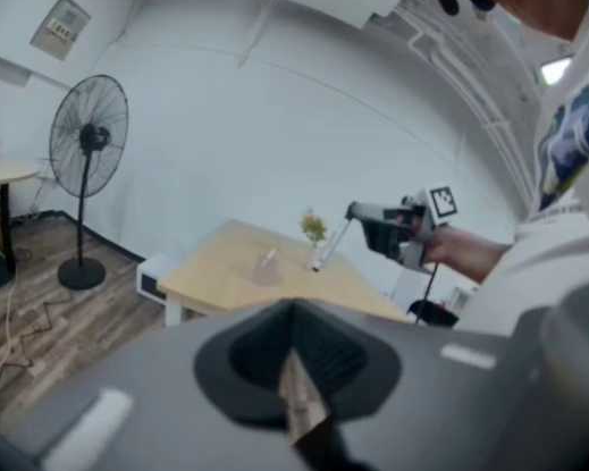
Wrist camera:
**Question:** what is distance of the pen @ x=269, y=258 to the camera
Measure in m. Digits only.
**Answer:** 0.614

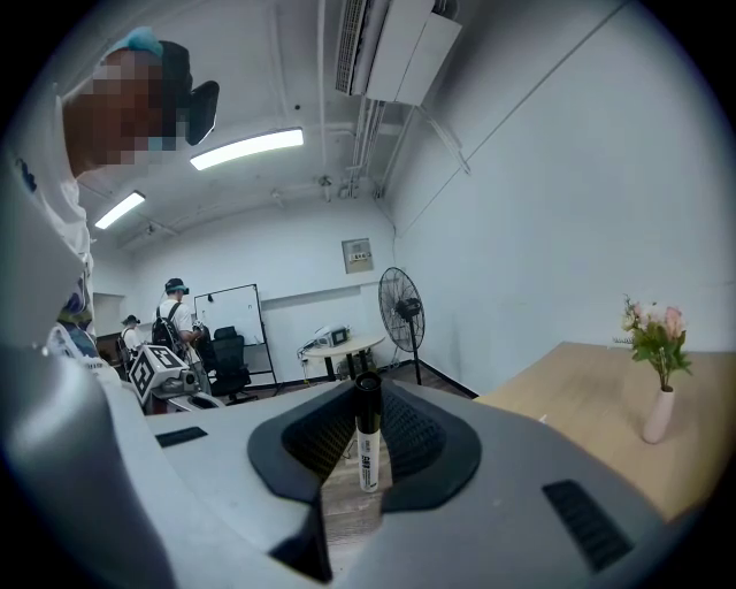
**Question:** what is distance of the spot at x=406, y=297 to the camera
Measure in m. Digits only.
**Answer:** 1.561

